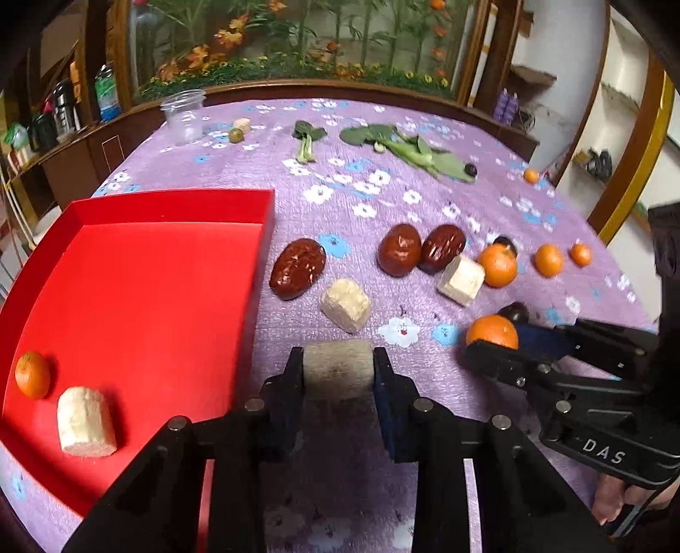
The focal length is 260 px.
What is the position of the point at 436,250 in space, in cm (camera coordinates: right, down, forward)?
(7.1, -2.6, 18.0)

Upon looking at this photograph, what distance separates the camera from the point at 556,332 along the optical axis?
115 mm

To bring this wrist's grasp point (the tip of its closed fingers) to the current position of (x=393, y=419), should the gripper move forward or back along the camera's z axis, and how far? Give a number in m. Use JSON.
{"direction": "back", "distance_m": 0.056}

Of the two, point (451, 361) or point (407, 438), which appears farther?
point (451, 361)

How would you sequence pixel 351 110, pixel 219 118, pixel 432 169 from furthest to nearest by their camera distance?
pixel 351 110
pixel 219 118
pixel 432 169

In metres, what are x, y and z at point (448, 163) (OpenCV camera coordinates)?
(0.173, -0.194, 0.356)

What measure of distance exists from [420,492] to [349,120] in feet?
1.769

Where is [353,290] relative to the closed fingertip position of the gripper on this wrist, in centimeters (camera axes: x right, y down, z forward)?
(0.8, -3.3, 1.2)

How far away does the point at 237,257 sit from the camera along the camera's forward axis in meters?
0.181

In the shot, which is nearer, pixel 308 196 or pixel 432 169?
pixel 308 196

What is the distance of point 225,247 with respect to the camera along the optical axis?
0.610 feet

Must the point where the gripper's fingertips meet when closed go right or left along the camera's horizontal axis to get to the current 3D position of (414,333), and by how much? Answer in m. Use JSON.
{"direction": "right", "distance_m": 0.048}

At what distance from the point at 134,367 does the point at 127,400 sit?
0.021 meters

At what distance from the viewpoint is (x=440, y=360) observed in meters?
0.150

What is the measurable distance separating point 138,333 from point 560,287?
15.06 inches

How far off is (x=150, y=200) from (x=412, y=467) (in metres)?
0.272

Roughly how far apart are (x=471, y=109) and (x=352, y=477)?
68.02 inches

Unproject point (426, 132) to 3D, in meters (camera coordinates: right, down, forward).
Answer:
(0.187, -0.329, 0.464)

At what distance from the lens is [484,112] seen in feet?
3.849

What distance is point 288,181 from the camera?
0.257m

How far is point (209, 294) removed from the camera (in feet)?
0.517

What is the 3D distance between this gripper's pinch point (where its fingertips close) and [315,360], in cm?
2.5

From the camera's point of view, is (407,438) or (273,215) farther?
(273,215)

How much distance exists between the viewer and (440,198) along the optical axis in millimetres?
269

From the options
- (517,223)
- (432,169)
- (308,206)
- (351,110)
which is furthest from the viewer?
(351,110)

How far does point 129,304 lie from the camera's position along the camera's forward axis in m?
0.140

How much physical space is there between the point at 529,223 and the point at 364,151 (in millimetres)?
257
